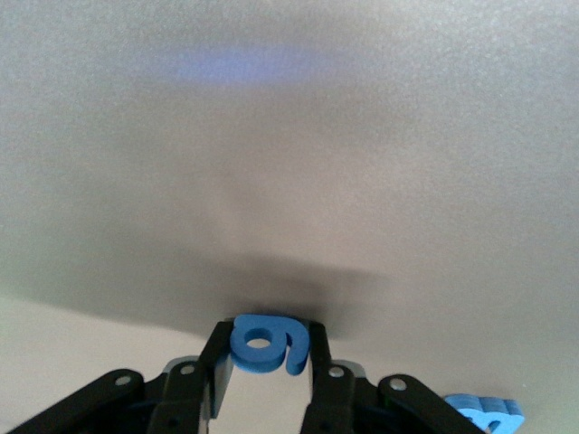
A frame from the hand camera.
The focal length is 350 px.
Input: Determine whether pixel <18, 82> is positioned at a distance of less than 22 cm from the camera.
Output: yes
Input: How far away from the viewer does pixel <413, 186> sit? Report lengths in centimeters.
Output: 11.4 cm
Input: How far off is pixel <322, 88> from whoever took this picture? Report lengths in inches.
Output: 3.9 in
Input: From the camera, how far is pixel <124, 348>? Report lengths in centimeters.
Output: 17.4 cm
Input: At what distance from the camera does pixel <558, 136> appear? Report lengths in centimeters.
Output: 10.1 cm
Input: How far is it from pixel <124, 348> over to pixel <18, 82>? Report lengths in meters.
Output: 0.126 m
